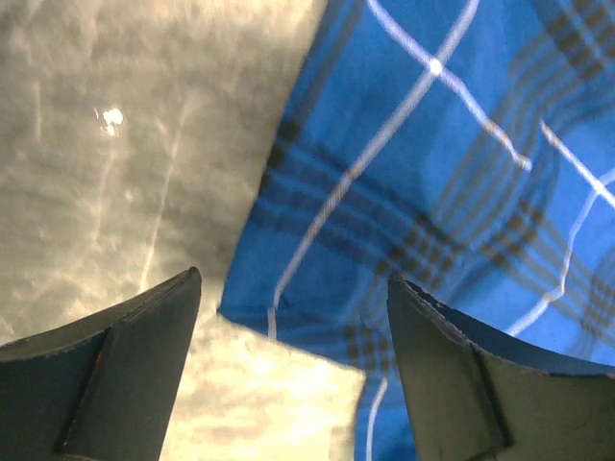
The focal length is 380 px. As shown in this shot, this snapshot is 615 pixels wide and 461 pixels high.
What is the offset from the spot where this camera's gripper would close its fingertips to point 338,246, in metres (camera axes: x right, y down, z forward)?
(0.021, -0.012, 0.021)

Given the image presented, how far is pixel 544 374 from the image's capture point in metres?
0.049

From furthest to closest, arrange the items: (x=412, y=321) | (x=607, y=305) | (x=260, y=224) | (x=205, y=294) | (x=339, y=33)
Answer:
(x=607, y=305)
(x=205, y=294)
(x=260, y=224)
(x=339, y=33)
(x=412, y=321)

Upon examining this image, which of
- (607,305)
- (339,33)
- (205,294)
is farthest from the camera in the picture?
(607,305)

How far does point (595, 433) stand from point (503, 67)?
0.141 metres

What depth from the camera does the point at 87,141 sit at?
0.139 m

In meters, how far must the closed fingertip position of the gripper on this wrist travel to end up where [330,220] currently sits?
0.032

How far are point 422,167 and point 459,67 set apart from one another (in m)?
0.040

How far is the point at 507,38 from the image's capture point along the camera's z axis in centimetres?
14.1

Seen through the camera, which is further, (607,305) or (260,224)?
(607,305)

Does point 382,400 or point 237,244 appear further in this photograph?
point 382,400

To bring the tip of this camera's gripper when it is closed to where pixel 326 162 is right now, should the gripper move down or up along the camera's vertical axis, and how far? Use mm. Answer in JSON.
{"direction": "up", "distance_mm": 46}

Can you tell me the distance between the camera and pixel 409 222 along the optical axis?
0.169 m

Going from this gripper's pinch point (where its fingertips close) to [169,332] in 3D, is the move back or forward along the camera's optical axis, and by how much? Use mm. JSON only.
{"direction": "back", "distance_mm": 32}

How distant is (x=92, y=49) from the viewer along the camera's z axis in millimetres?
125

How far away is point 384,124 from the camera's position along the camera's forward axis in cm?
14.8

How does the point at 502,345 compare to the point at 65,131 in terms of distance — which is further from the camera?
the point at 65,131

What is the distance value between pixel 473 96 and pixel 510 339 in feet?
0.337

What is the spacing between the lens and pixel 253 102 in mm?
145

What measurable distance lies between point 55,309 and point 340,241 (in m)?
0.134

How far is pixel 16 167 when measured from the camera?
0.138 metres

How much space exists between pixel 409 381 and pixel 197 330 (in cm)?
11.9

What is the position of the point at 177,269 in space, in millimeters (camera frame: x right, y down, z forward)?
(-59, 17, 173)

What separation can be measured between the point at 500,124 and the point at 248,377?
184 mm

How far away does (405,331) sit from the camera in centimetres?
11.8

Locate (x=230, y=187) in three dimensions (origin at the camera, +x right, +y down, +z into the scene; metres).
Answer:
(-0.032, -0.019, 0.160)

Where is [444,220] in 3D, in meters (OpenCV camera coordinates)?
(0.062, -0.006, 0.169)
